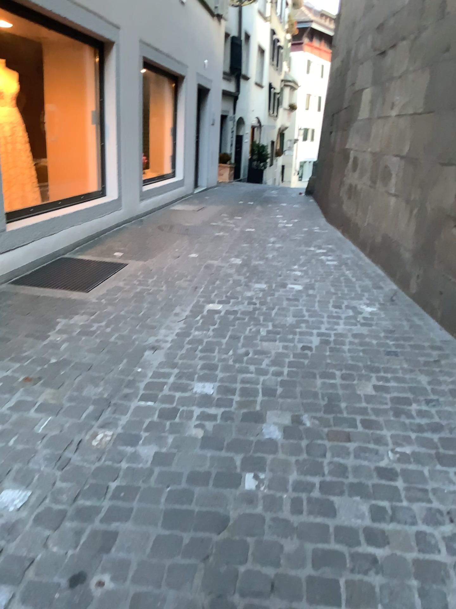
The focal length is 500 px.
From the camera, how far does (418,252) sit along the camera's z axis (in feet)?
12.8

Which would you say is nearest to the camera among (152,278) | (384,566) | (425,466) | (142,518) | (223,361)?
(384,566)

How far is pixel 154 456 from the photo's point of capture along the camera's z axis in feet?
6.37

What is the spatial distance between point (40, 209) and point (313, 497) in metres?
3.50

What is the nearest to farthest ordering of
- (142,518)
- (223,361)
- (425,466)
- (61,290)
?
(142,518)
(425,466)
(223,361)
(61,290)

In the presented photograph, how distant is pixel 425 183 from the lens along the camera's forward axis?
3926 mm

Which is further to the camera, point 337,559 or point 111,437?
point 111,437

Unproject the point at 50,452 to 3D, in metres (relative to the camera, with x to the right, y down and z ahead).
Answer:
(-0.68, 0.59, 1.94)

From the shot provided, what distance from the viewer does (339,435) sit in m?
2.07

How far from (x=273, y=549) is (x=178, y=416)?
81cm

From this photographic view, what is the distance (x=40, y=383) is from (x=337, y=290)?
2.33 metres

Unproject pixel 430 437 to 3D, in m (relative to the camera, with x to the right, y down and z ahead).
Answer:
(0.83, 0.57, 2.07)

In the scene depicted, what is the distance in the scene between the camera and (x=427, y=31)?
13.3 feet

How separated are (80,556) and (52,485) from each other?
35 cm

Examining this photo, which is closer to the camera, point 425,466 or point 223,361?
point 425,466

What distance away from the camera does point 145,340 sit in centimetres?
295

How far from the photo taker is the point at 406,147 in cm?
435

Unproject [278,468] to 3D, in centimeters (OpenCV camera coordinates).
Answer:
(19, 63, 187)

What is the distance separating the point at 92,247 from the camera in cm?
496

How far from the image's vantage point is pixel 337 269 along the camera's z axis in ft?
14.8

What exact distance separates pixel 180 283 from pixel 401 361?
1.87m

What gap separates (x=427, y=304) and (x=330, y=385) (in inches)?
59.9

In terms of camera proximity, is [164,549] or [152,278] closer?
[164,549]
